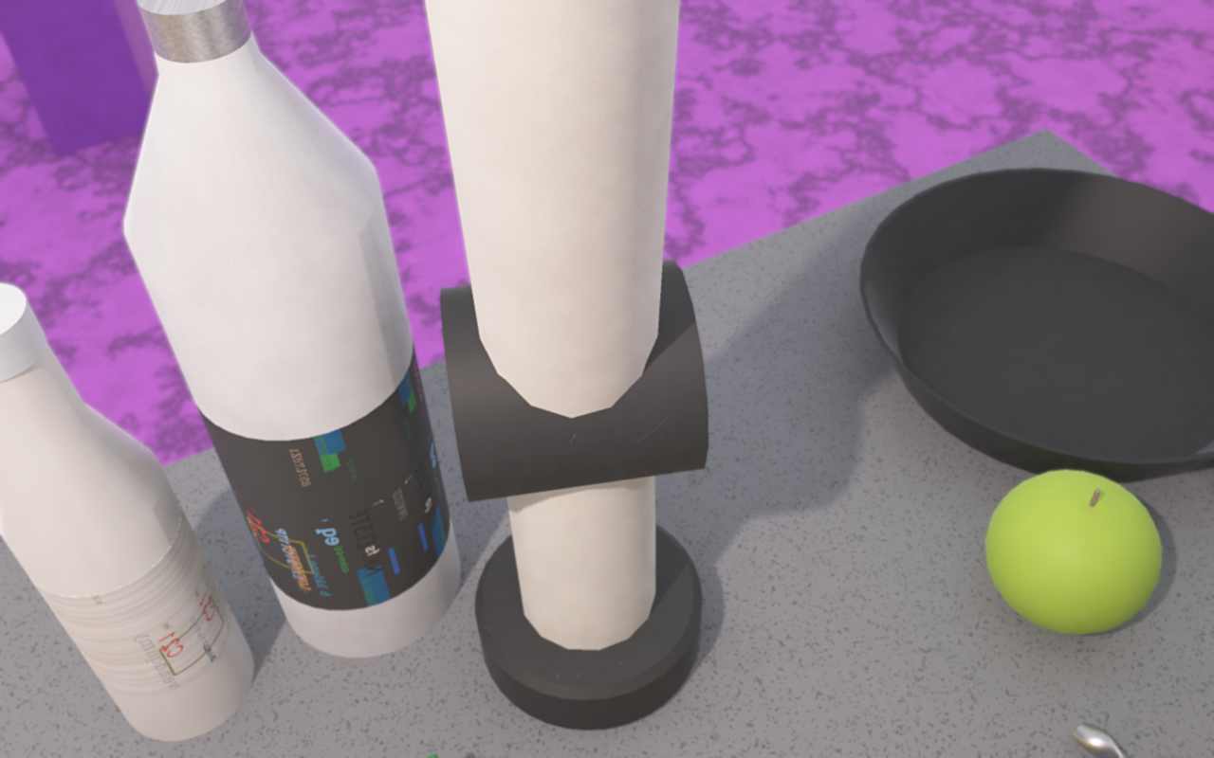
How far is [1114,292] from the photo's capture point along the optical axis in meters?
0.69

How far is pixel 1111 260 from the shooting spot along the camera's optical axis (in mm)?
712

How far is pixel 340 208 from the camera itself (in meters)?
0.38

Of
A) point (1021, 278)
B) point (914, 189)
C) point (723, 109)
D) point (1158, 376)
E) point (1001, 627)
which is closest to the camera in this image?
point (1001, 627)

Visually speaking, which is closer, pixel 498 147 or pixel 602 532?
pixel 498 147

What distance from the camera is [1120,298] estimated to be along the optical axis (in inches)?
27.07

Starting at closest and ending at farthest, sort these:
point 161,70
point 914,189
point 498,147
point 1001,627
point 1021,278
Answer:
point 498,147 < point 161,70 < point 1001,627 < point 1021,278 < point 914,189

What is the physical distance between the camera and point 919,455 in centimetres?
61.3

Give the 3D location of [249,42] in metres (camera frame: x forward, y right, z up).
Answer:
(0.356, -0.111, 0.105)

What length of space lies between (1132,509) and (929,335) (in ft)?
0.63

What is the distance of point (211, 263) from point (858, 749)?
33.5cm

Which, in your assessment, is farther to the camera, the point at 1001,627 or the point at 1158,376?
the point at 1158,376

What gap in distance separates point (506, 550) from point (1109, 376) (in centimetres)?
35.5

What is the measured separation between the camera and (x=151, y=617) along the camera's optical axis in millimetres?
450

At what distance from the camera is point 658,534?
539 millimetres

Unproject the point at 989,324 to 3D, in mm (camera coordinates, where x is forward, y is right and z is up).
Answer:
(676, 225, 32)

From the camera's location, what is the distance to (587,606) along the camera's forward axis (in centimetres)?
47.4

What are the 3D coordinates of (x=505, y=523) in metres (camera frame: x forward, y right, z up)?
(0.590, -0.052, -0.074)

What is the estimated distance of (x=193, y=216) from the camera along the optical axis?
36.6cm

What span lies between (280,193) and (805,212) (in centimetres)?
196.6

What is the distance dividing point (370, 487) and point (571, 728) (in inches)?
5.62

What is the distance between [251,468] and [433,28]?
0.758 ft
